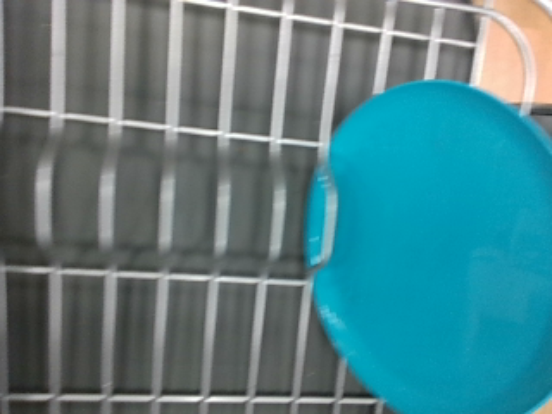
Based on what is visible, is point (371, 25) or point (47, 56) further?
point (371, 25)

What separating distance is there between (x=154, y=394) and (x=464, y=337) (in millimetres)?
198

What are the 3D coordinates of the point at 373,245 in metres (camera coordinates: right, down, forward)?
(0.052, 0.023, 0.309)

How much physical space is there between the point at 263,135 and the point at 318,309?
0.123 meters

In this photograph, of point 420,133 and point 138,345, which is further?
point 138,345

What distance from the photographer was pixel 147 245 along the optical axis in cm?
33.3

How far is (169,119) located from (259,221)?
0.086 metres

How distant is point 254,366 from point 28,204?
174mm

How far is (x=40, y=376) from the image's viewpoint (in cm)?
33.5

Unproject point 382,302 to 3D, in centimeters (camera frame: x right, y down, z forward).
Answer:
(5.6, 5.6, 30.6)

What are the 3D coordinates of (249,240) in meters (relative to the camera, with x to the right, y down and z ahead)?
(-0.023, 0.022, 0.345)

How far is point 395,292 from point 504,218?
0.078 m

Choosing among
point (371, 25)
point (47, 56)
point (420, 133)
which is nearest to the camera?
point (420, 133)

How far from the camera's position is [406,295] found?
293 mm

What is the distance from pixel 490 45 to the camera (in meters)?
0.345

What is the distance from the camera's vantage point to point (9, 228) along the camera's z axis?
315mm

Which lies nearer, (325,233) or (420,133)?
(420,133)

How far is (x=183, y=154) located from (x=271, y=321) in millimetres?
127

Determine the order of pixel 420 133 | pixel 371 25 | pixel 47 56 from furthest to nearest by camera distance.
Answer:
1. pixel 371 25
2. pixel 47 56
3. pixel 420 133

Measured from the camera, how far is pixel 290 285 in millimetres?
356

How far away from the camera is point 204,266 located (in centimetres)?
34.2

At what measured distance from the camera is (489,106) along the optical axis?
24.1cm

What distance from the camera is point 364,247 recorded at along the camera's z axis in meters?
0.314
